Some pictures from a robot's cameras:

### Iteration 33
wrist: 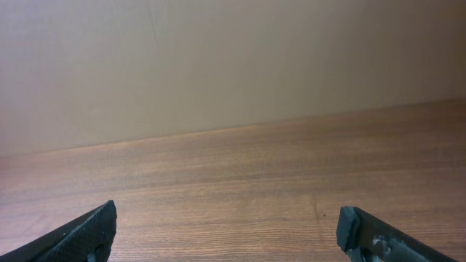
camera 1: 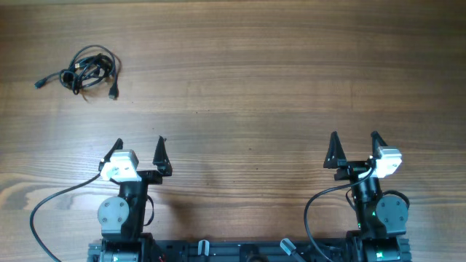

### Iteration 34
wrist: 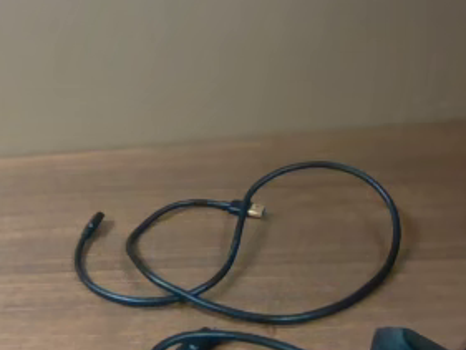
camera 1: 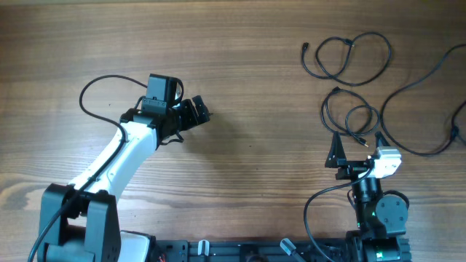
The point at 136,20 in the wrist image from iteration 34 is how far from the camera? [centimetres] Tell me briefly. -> 56.2 centimeters from the camera.
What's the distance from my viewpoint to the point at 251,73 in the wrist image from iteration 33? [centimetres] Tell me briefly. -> Looks like 59.0 centimeters.
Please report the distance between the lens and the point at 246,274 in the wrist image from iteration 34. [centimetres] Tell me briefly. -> Estimated at 41.9 centimeters.
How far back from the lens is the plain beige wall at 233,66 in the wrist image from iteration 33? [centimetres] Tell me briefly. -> Approximately 58.3 centimeters.
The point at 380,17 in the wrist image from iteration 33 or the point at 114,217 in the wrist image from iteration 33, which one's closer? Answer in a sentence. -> That would be the point at 114,217 in the wrist image from iteration 33.
